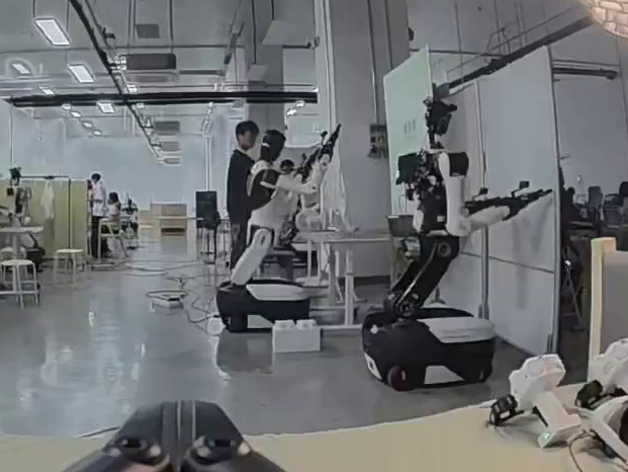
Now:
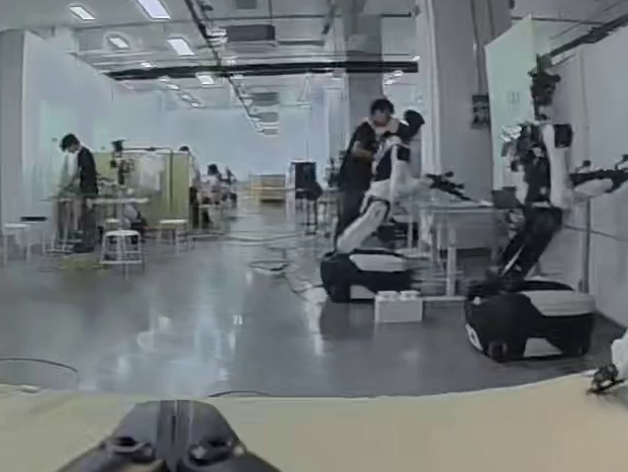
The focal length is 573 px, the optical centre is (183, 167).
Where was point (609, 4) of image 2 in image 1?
[508, 37]
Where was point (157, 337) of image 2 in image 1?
[58, 369]
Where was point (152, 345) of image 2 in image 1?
[54, 378]
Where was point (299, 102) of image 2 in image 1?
[201, 132]
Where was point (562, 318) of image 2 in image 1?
[462, 345]
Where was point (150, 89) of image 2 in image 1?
[51, 117]
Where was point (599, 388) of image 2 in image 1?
[498, 420]
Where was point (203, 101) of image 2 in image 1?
[104, 130]
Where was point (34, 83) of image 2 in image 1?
out of view
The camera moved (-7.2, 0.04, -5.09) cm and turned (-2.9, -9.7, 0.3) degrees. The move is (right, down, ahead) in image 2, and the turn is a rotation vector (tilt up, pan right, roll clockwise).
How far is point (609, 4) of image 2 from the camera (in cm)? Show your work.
Match in image 1: (508, 37)
Lens distortion: too large to triangulate
Estimated depth ≈ 699.9 cm
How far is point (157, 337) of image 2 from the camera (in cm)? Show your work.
Match in image 1: (58, 369)
Lens distortion: too large to triangulate
Estimated depth ≈ 352.9 cm
